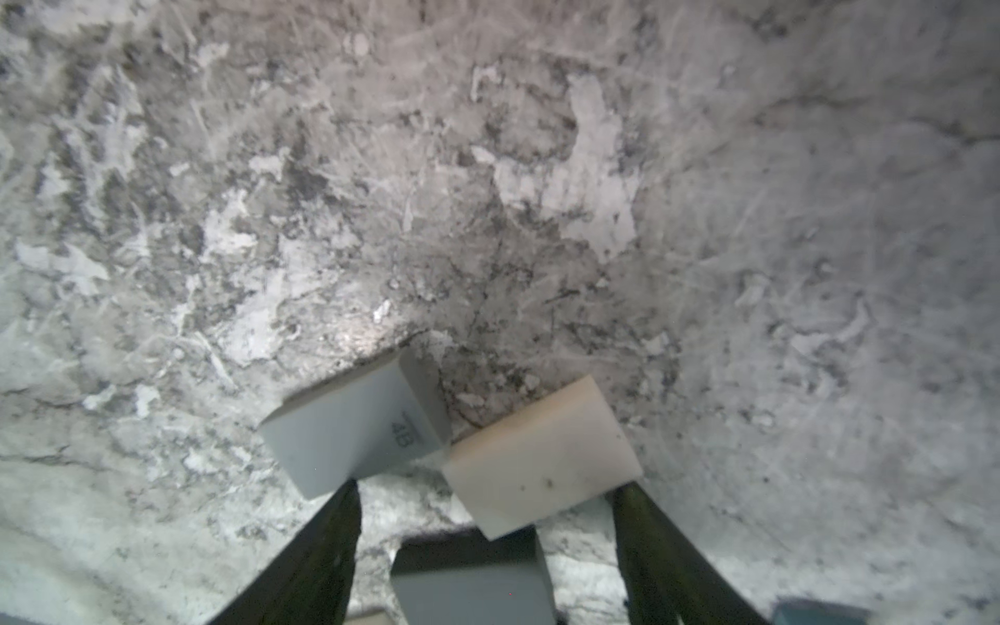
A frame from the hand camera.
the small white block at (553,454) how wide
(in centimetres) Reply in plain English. That'd be about 2.6 centimetres.
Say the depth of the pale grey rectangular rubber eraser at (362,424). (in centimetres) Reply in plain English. Roughly 8.8 centimetres from the viewpoint.
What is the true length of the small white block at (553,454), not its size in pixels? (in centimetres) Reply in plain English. I make the small white block at (553,454) about 4.4 centimetres.
